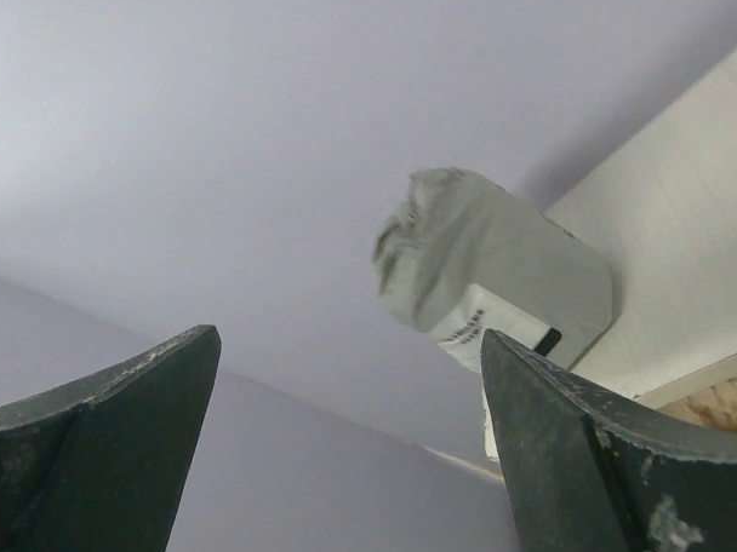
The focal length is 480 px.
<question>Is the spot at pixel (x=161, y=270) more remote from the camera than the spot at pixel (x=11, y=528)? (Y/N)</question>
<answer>Y</answer>
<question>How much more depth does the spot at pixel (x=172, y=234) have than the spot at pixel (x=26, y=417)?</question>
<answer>42.8 centimetres</answer>
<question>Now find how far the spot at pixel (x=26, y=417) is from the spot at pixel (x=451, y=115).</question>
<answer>36.4 centimetres</answer>
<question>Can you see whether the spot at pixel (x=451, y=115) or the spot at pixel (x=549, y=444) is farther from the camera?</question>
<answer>The spot at pixel (x=451, y=115)</answer>
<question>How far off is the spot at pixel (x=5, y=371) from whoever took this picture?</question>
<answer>50.4 centimetres</answer>
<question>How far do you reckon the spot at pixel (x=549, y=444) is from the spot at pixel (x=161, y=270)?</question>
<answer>52.1 centimetres</answer>
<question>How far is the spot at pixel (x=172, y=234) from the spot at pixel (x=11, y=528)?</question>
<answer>46.9 centimetres</answer>
